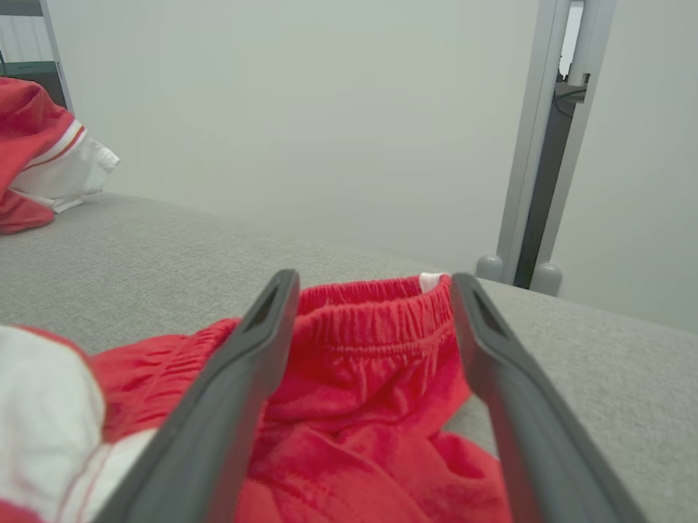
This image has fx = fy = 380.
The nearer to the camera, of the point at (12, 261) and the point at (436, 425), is the point at (436, 425).
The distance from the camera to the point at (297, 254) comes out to thirty-one centimetres.
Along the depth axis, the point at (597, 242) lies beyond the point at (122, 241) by eighteen centimetres.
